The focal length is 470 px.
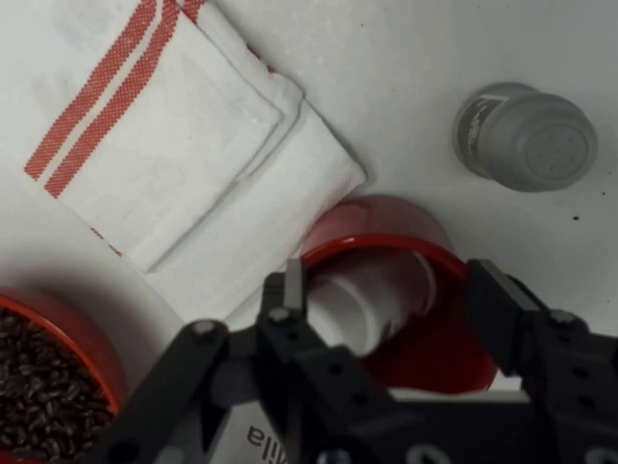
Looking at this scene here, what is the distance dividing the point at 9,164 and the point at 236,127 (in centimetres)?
14.8

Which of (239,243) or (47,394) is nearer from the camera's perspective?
(239,243)

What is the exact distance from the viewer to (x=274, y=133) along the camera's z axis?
23.1cm

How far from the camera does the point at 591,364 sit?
0.327ft

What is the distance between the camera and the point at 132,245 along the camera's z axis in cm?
26.9

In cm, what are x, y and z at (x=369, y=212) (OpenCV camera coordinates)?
(2.8, -0.9, 21.8)

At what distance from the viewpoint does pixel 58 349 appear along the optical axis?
0.935 feet

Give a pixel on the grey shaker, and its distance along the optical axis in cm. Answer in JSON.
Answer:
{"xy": [536, 138], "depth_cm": 16.4}

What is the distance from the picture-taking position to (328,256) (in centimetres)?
18.6

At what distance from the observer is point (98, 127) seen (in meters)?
0.248

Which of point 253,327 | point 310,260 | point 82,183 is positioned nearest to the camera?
point 253,327

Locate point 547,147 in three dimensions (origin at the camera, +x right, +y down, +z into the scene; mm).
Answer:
(81, -29, 163)

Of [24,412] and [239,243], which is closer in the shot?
[239,243]

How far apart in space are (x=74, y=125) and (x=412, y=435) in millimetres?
240

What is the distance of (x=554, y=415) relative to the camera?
0.083 m

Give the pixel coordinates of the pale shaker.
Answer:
[381,293]

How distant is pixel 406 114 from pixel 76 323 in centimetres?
20.9

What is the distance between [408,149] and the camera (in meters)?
0.239

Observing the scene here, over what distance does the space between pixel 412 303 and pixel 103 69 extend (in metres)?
0.191
